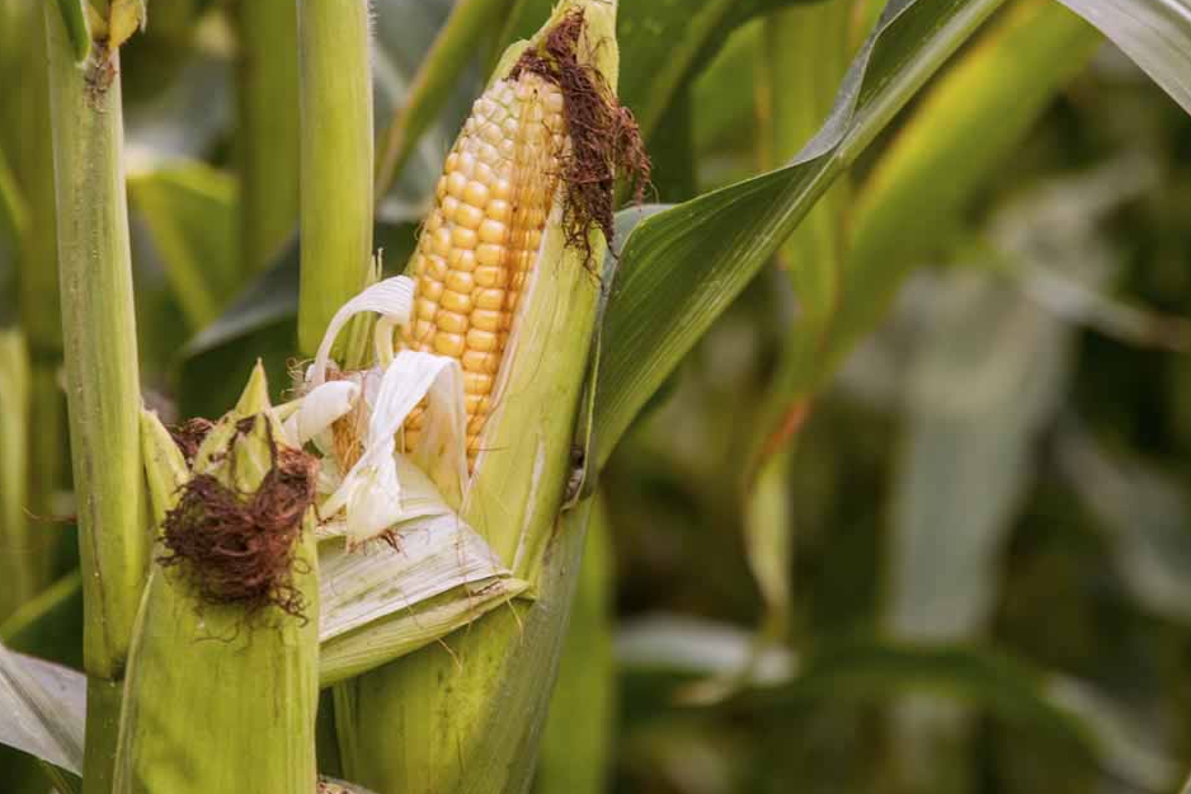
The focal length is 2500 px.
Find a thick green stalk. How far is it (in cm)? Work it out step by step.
Pixel: (100, 344)
Edges: (55, 12), (114, 675)
Span in the image = sqrt((114 - 55)^2 + (675 - 12)^2) = 666 px
Real span: about 16.1 cm
Distance = focal length * real span / span in the image = 2500 * 16.1 / 666 = 60.4 cm
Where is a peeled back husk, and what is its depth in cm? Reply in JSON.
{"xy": [519, 510], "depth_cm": 63.8}
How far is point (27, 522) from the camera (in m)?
0.957
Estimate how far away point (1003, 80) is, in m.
0.979
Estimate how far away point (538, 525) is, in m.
0.639
